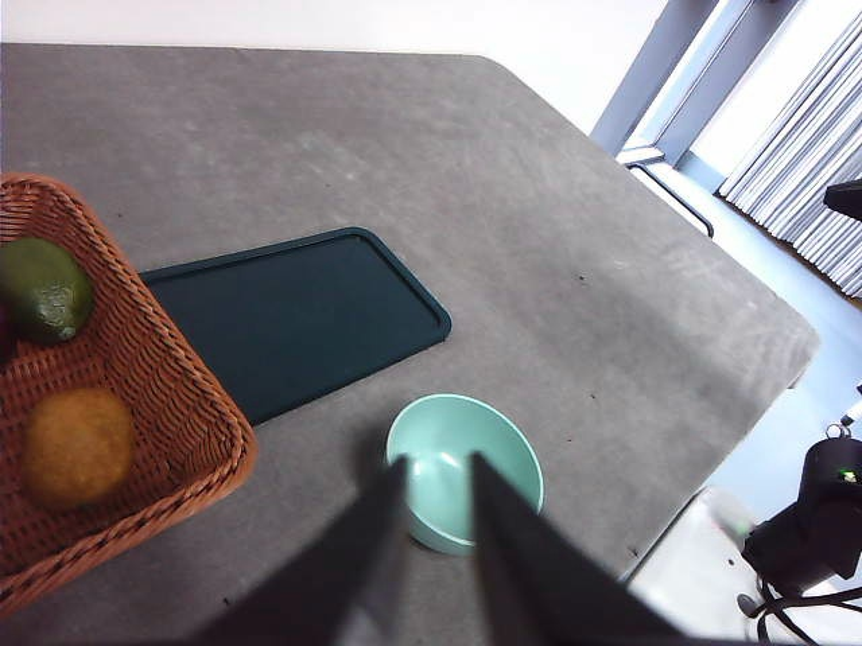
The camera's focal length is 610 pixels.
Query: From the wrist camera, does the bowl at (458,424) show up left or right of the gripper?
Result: right
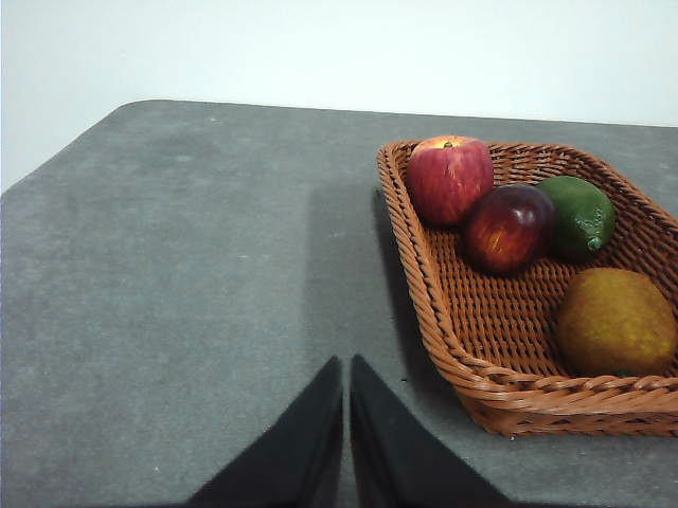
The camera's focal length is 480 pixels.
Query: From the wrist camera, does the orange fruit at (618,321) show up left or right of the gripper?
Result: right
